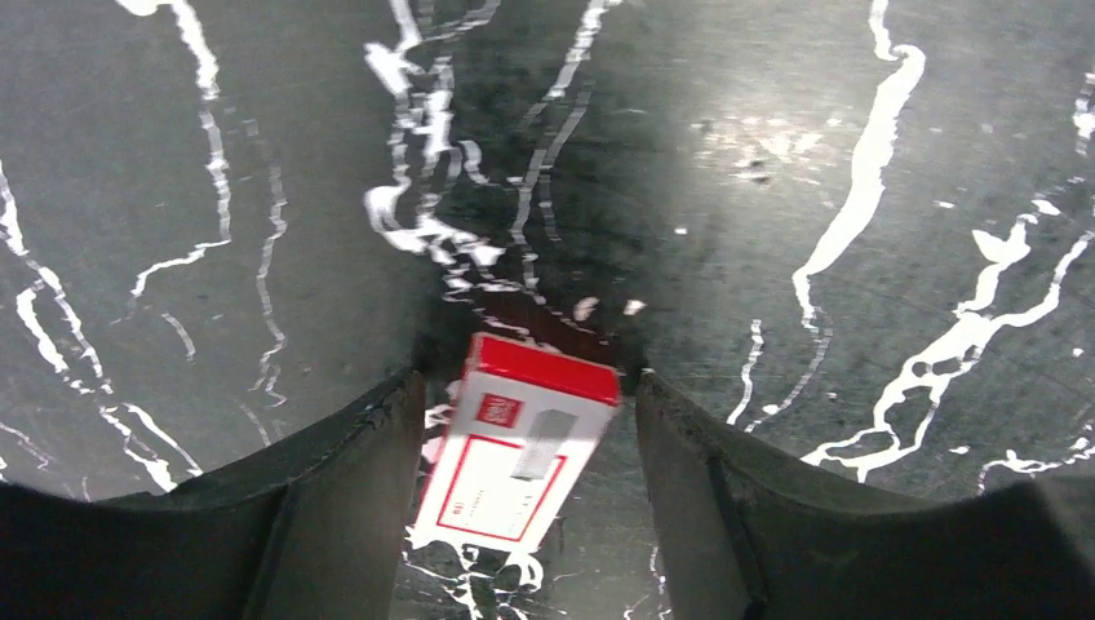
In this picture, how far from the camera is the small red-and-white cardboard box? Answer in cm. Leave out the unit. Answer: 13.2
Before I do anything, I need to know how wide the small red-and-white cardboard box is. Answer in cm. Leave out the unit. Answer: 3.6
